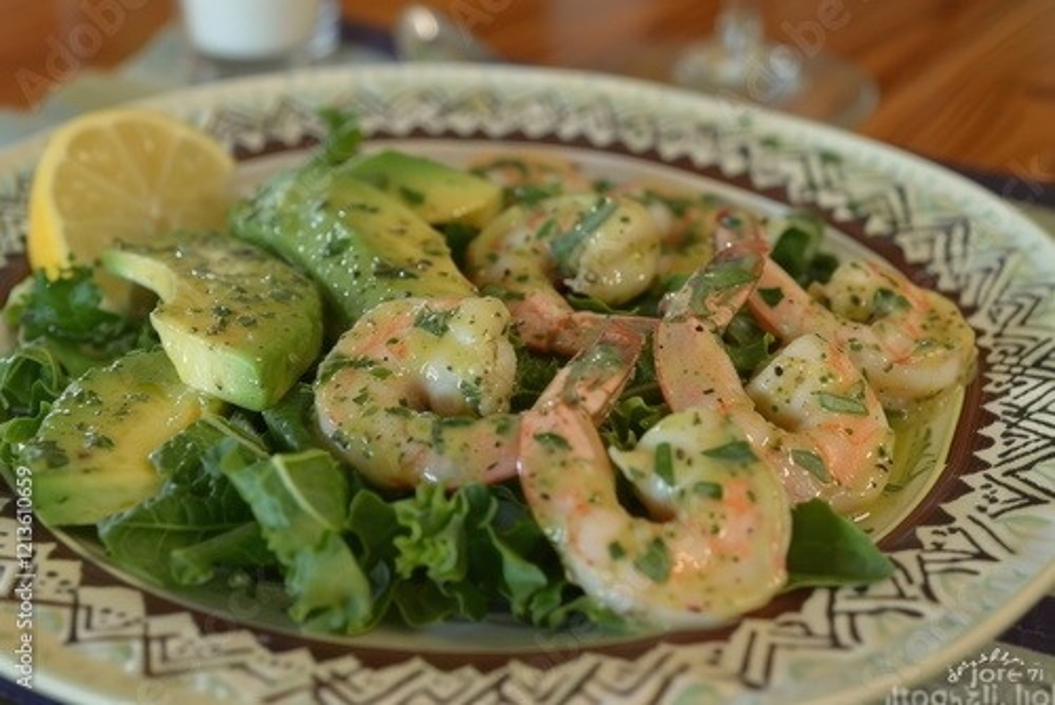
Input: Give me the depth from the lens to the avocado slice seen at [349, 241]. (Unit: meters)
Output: Estimated at 0.475 meters.
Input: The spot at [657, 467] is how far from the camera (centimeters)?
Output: About 40.1 centimeters from the camera.
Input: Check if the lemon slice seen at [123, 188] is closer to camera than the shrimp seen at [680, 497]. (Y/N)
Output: N
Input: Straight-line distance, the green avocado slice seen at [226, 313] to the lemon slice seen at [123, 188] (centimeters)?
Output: About 9.6 centimeters apart.
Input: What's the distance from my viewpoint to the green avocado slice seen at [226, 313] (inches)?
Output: 17.7 inches from the camera.
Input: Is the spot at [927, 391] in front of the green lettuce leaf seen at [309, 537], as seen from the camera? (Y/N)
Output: N
